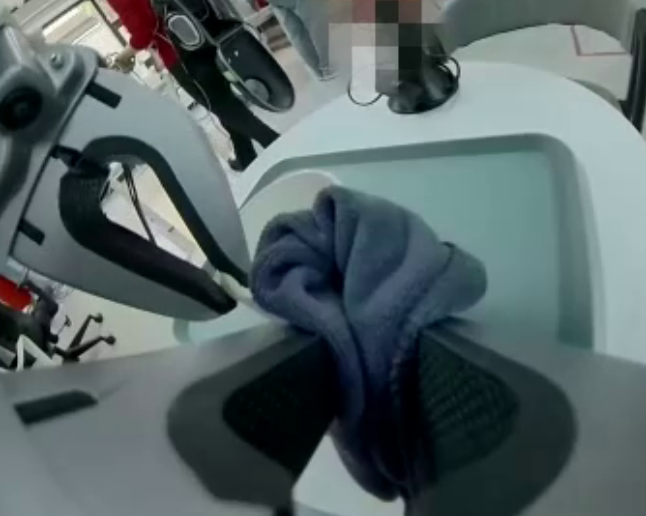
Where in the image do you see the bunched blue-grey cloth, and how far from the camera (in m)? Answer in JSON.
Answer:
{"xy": [358, 256], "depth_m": 0.101}

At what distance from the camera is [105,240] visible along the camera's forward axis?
0.118 m

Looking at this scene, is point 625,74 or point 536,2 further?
point 625,74

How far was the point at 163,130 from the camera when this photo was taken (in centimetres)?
11.0

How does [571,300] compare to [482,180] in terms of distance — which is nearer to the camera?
[571,300]

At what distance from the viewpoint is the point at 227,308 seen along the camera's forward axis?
0.141m

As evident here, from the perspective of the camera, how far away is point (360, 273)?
101 millimetres

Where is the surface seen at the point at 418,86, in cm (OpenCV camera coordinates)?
(10.7, -19.1, 27.7)

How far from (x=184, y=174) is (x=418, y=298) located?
105 millimetres

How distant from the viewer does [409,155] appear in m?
0.262

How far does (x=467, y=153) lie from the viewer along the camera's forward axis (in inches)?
8.99

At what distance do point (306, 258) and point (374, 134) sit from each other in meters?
0.259

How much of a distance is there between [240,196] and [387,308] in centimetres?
32.8

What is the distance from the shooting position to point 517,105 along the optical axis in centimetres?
22.1

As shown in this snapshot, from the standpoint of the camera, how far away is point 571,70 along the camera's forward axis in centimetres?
89.7

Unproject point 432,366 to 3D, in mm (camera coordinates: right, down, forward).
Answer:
(33, 36, 91)

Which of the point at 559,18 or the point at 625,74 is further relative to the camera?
the point at 625,74

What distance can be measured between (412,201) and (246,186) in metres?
0.241
